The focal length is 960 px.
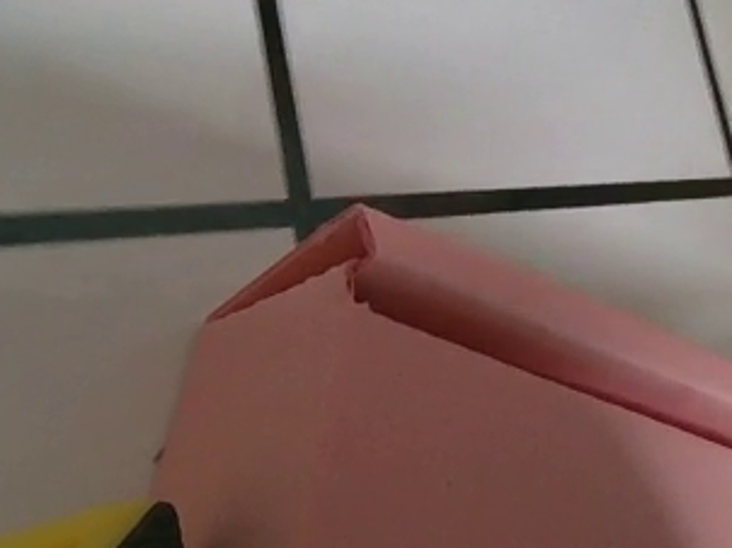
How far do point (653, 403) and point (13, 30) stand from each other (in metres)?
0.089

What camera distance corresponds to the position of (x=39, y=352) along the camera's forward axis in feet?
0.376

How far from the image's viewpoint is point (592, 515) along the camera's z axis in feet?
0.319

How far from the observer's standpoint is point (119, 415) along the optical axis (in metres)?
0.118

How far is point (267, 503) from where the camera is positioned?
0.088m

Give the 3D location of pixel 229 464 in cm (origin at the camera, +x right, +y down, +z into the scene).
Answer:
(-1.3, 1.9, 10.0)

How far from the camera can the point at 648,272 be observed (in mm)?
169

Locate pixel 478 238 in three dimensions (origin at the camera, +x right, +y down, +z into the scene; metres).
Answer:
(0.018, -0.006, 0.151)

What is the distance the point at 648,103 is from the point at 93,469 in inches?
4.72

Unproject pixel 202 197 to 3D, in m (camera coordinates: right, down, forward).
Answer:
(-0.021, -0.010, 0.129)

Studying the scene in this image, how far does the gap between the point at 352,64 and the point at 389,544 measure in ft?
0.268

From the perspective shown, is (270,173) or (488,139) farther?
(488,139)

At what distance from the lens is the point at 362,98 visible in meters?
0.145

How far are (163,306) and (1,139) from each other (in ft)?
0.090

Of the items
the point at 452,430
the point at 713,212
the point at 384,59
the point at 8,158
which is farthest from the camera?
the point at 713,212

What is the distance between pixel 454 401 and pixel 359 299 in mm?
13

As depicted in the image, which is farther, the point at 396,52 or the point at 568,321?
the point at 396,52

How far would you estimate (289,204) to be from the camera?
5.32 inches

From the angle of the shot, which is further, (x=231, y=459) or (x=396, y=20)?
(x=396, y=20)

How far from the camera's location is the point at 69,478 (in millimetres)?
114

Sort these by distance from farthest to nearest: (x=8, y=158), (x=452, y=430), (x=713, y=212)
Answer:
(x=713, y=212) > (x=8, y=158) > (x=452, y=430)

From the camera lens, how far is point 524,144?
0.160m

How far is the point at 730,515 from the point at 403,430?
4.5cm
